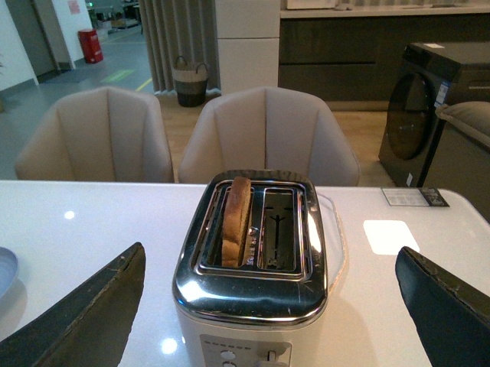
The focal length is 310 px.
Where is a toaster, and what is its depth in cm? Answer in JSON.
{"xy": [250, 313], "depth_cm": 25.5}
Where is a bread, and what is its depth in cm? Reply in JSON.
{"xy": [233, 231], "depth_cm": 30.6}
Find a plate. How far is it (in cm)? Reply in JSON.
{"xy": [12, 263], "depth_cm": 52.2}
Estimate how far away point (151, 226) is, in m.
0.637
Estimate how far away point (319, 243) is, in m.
0.322
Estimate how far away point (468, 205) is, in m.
0.682
